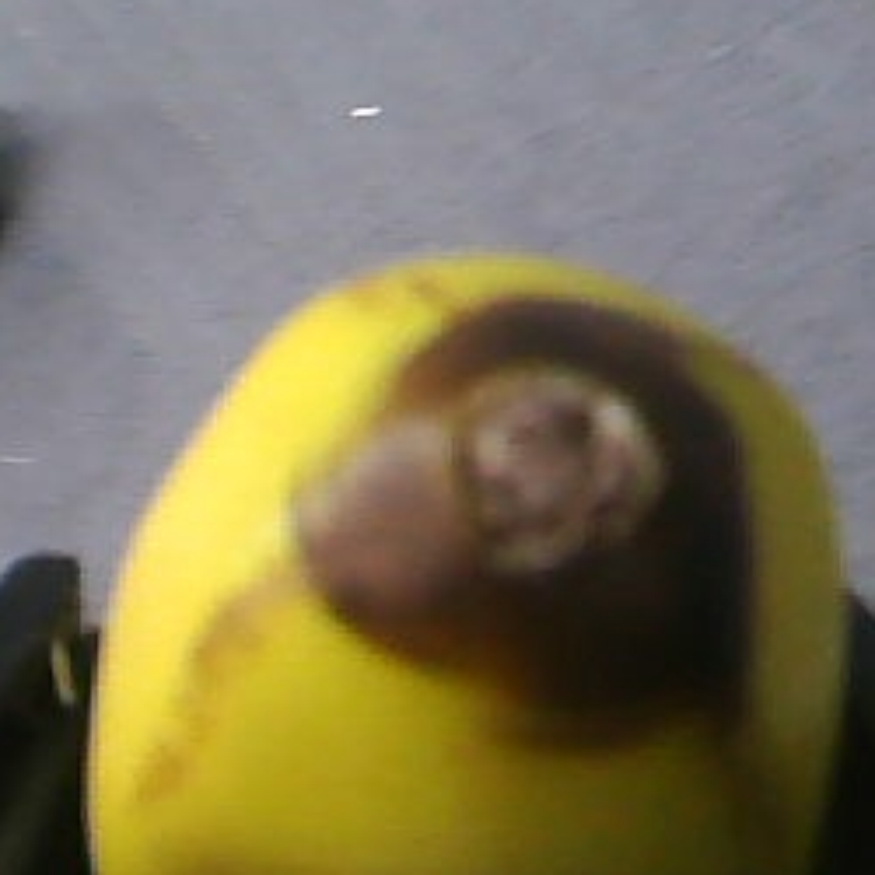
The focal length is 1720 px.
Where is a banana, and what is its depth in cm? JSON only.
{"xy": [467, 712], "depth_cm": 7.0}
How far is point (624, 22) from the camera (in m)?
0.686
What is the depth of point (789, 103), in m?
0.586
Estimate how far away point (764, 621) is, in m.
0.075
